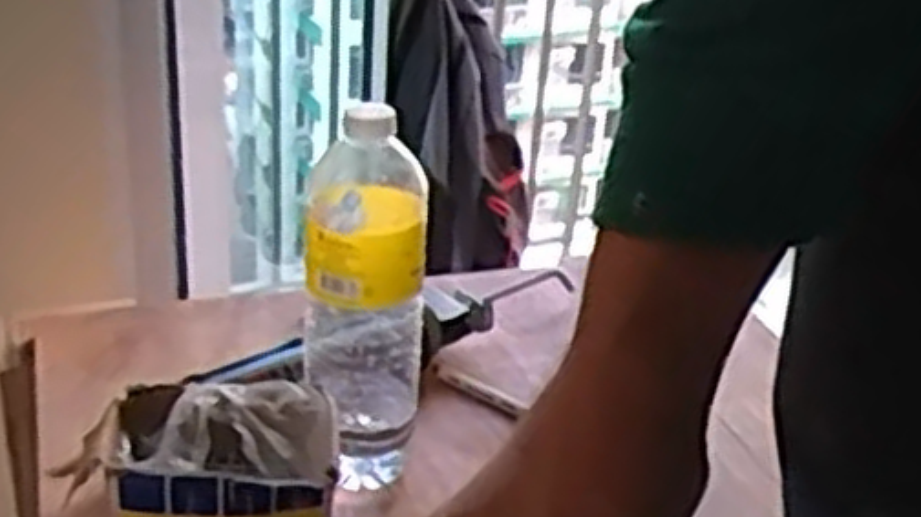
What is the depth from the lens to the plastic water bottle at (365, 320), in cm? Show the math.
Edges: (365, 102), (365, 491)
Actual size across the line of sight ≈ 25.7 cm
Apparent size = 491 - 102 = 389 px
Focal length ≈ 1240 px
Distance from the camera = focal length · actual size / apparent size = 1240 · 25.7 / 389 = 81.9 cm
